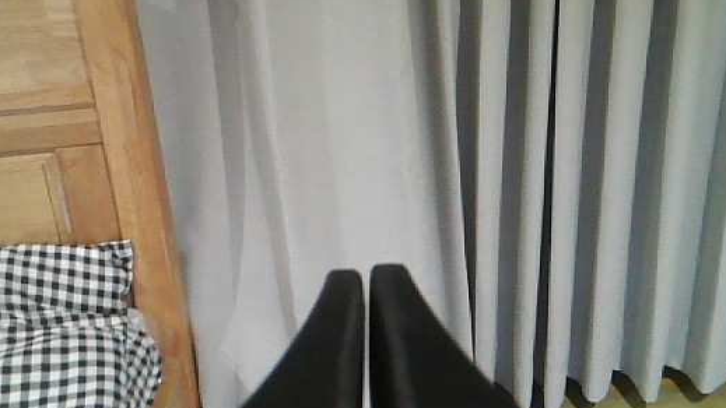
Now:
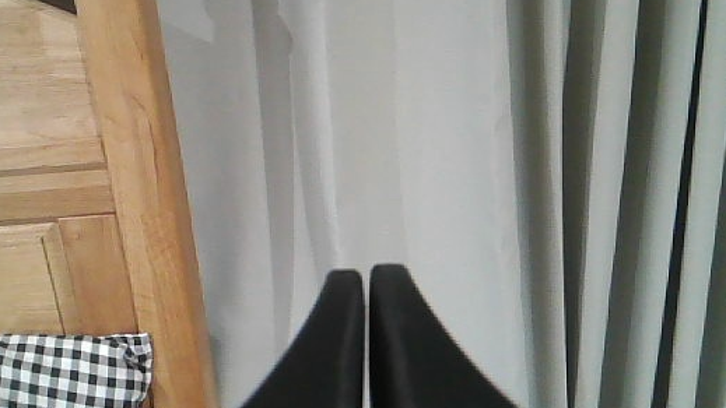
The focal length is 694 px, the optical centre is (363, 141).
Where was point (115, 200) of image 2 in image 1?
[102, 132]
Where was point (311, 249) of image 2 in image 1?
[259, 179]
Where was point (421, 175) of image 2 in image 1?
[344, 115]
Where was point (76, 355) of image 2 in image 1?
[72, 258]
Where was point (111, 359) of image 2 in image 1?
[100, 261]
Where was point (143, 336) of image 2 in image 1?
[125, 242]
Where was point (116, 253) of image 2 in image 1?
[103, 176]
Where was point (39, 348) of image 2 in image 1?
[42, 253]
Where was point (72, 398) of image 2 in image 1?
[70, 290]
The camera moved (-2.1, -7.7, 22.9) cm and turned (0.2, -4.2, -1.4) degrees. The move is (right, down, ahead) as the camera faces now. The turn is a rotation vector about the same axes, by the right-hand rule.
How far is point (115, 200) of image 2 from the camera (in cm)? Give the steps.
Match in image 1: (102, 132)
Lens distortion: small
Without the rotation = (102, 132) rotated by (-0.2, 4.2, 1.4) degrees = (159, 129)
Disparity in y = 129 - 200 = -71 px
Pixels from centre = 129 - 141 = -12 px
Depth = (focal length × move down - pixels from centre × move ahead) / disparity = (694 × (-7.7) - (-12) × 22.9) / (-71) = (-5343.8 - (-274.8)) / (-71) = -5069 / (-71) = 71.4 cm
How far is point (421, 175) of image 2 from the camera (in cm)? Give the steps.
Match in image 1: (344, 115)
Lens distortion: small
Without the rotation = (344, 115) rotated by (-0.2, 4.2, 1.4) degrees = (396, 118)
Disparity in y = 118 - 175 = -57 px
Pixels from centre = 118 - 141 = -23 px
Depth = (focal length × move down - pixels from centre × move ahead) / disparity = (694 × (-7.7) - (-23) × 22.9) / (-57) = (-5343.8 - (-526.7)) / (-57) = -4817.1 / (-57) = 84.5 cm
